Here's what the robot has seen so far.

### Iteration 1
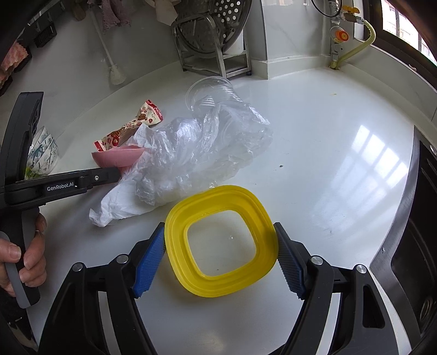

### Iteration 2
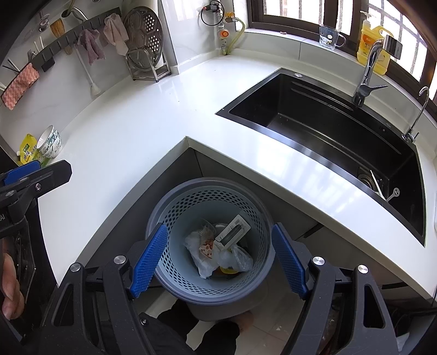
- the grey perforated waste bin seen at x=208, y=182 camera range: 366 mm
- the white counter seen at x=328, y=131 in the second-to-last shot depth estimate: 189 mm
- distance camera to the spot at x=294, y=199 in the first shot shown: 147 mm
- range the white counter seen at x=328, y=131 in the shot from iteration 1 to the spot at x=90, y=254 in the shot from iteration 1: 349 mm
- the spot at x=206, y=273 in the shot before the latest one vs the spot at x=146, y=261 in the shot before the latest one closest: The spot at x=146, y=261 in the shot before the latest one
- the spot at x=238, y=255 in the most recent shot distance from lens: 368 mm
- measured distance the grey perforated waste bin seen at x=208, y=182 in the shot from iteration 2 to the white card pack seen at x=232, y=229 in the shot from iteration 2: 173 mm
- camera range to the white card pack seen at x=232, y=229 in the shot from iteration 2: 460 mm
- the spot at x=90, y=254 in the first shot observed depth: 145 mm
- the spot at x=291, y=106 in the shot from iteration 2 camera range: 596 mm
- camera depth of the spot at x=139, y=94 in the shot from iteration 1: 374 mm
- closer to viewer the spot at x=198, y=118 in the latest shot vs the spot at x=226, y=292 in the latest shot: The spot at x=226, y=292 in the latest shot
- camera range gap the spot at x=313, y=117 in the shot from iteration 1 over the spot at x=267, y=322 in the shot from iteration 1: 116 mm
